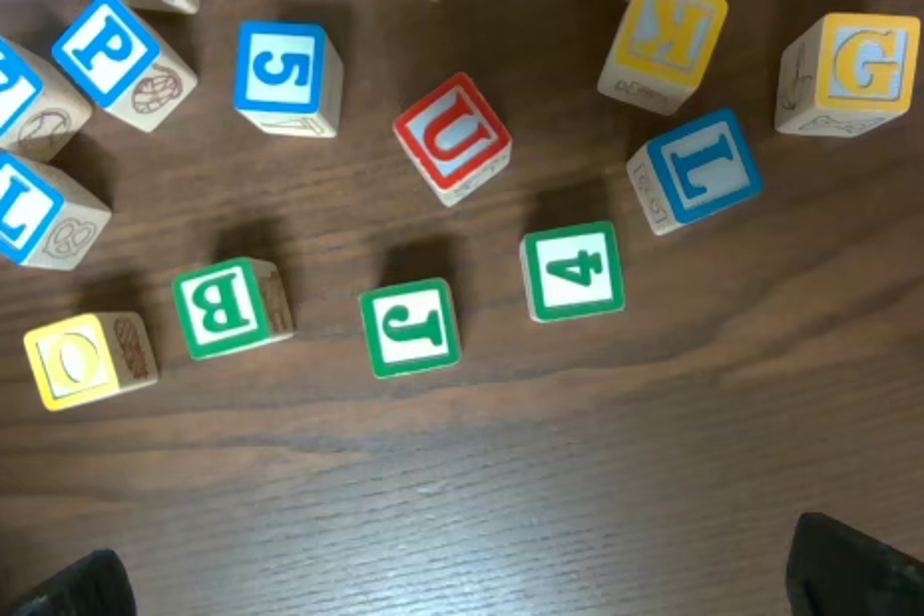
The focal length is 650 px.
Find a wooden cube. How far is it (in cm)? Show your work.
Position in the image: (90, 351)
Edges: (78, 315), (103, 398)
Apparent span = √((103 - 78)² + (398 - 315)²) = 87 px
Actual span ≈ 3.0 cm
Distance from the camera = focal length · actual span / apparent span = 650 · 3.0 / 87 = 22.4 cm
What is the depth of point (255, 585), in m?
0.26
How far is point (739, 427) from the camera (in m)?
0.24
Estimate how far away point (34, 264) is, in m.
0.23
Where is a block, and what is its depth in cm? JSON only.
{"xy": [847, 76], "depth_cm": 20.6}
